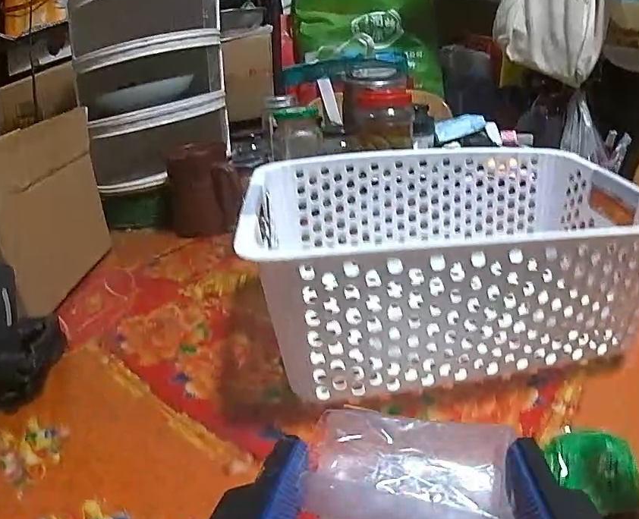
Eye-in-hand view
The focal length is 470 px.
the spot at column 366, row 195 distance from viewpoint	0.436 meters
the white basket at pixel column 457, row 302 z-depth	0.254 meters
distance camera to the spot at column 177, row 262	0.546 meters
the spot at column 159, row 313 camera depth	0.445 meters
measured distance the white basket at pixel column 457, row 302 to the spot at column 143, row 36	0.568 meters
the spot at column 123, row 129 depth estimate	0.606 meters
